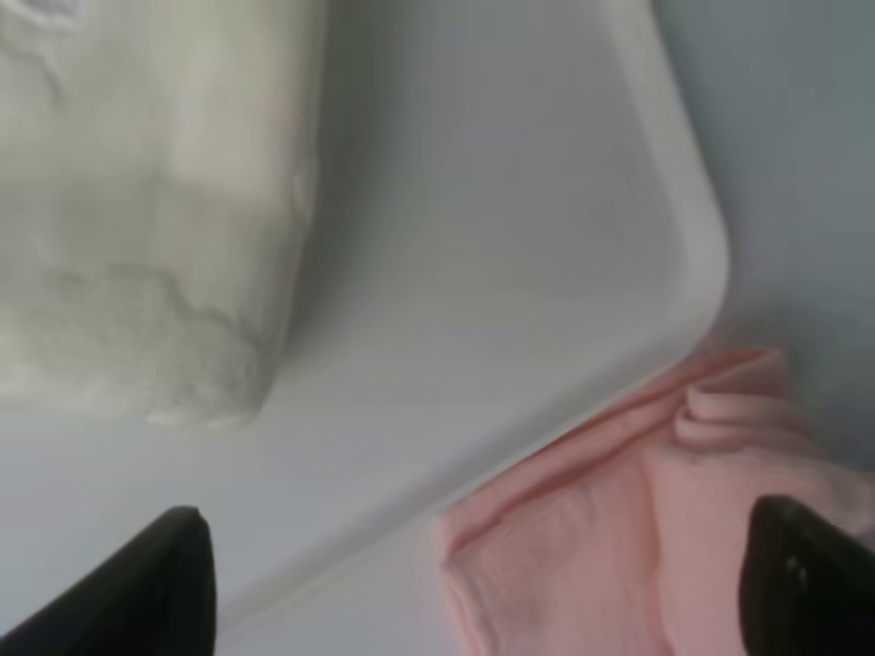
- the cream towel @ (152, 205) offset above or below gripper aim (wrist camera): 3.8 centimetres up
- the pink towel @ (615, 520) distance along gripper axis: 11.7 centimetres
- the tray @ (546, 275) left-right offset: 2.8 centimetres right
